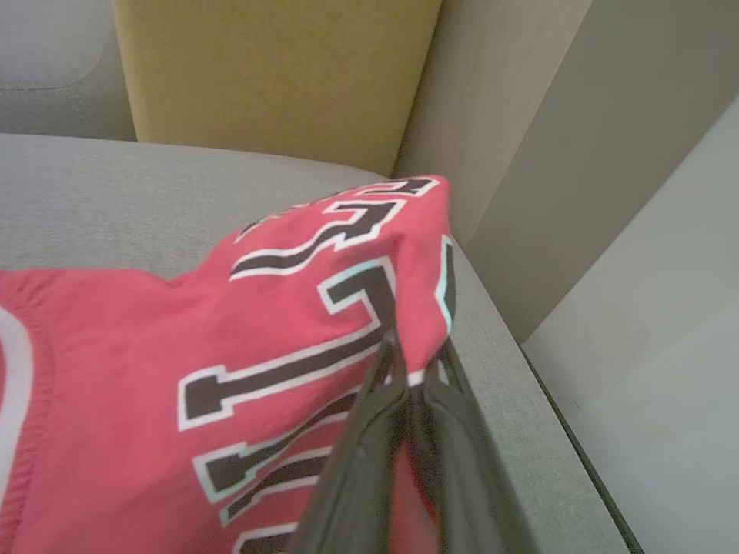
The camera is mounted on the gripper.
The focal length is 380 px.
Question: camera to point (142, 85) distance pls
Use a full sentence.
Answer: The range from the camera to point (142, 85) is 40.9 cm.

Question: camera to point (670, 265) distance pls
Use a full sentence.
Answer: The range from the camera to point (670, 265) is 39.2 cm.

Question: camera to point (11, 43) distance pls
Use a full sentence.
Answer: The range from the camera to point (11, 43) is 45.5 cm.

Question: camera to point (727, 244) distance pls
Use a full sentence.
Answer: The range from the camera to point (727, 244) is 34.0 cm.

